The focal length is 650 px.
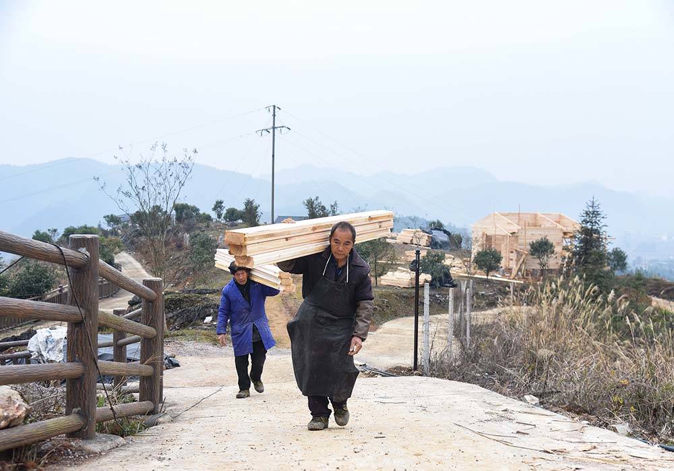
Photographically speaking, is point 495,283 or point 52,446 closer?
point 52,446

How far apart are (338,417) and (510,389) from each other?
12.4 feet

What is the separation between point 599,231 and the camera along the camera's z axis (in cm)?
2814

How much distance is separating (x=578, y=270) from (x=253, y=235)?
21.2 m

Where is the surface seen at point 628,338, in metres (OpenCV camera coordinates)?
(5.42, 1.91, 12.16)

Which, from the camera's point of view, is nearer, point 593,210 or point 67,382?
point 67,382

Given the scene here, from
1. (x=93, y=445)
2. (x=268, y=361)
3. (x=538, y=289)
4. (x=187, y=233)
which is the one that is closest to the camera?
(x=93, y=445)

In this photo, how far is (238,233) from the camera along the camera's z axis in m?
5.35

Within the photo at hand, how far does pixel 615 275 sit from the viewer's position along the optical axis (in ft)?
97.7

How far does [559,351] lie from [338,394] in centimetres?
489

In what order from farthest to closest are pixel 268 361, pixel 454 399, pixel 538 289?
pixel 268 361
pixel 538 289
pixel 454 399

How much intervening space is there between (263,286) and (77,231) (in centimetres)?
2632

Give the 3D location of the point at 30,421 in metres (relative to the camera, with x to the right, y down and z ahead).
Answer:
(-2.11, 1.28, 4.51)

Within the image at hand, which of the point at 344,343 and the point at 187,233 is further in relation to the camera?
the point at 187,233

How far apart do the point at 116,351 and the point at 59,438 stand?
309 cm

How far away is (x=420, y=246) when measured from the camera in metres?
12.1

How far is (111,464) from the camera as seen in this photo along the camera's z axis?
13.5 feet

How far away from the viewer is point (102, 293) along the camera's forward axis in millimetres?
30688

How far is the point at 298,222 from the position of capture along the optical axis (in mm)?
6145

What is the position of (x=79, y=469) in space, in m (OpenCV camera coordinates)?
(-1.55, 1.41, 3.94)

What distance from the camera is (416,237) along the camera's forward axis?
12.0 m

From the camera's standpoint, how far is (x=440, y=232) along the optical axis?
41.6 m

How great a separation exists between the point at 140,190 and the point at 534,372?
15.0 metres
